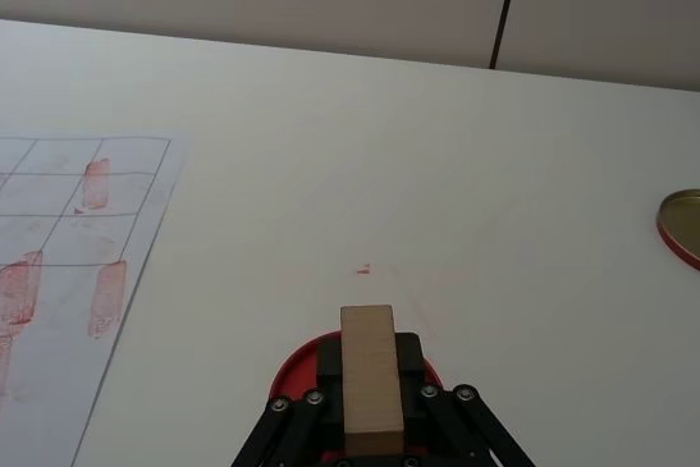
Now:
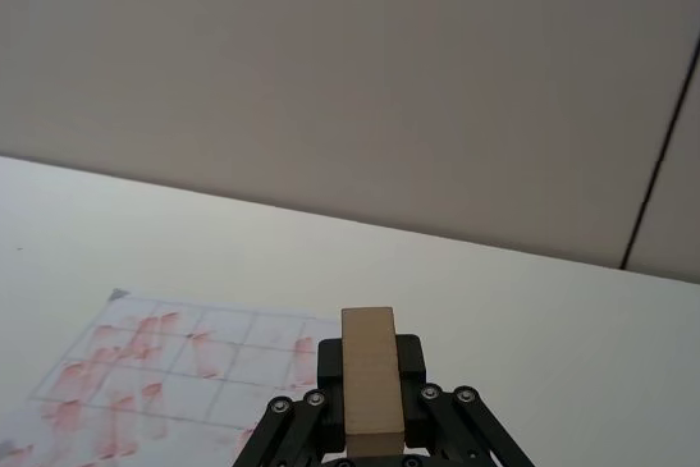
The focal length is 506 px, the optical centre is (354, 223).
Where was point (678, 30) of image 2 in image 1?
out of view
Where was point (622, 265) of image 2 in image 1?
[491, 65]
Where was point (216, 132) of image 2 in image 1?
out of view
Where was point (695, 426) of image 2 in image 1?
[554, 213]
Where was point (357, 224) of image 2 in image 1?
[182, 37]
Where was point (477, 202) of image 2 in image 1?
out of view
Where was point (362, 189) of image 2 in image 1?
out of view
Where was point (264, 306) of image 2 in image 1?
[48, 130]
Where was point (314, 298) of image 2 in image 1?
[117, 117]
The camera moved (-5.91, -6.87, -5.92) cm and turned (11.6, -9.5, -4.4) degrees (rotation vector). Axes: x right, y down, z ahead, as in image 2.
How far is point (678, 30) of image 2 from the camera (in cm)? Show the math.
In image 1: out of view, so can't triangulate
Depth by eye ≈ 32.7 cm
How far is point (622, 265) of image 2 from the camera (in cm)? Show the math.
In image 1: (491, 65)
Lens distortion: small
Without the rotation = (491, 65) rotated by (-11.6, 9.5, 4.4) degrees = (587, 180)
Shift in y = 180 − 265 = -85 px
Pixels from centre = 180 − 223 = -43 px
Depth = (focal length × move down − pixels from centre × move ahead) / shift = (506 × (-6.87) − (-43) × (-5.92)) / (-85) = (-3476.22 − 254.56) / (-85) = -3730.78 / (-85) = 43.9 cm
